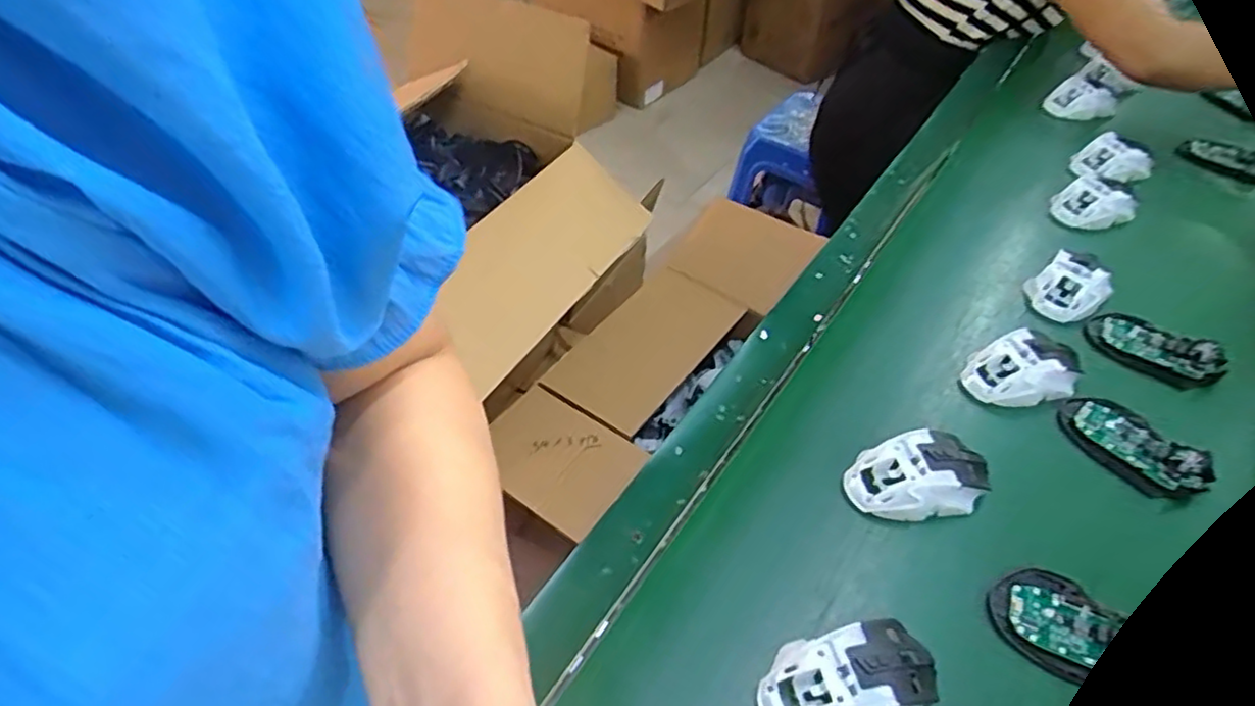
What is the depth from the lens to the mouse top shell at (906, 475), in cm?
55.5
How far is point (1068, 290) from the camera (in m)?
0.686
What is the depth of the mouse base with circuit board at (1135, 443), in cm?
58.9
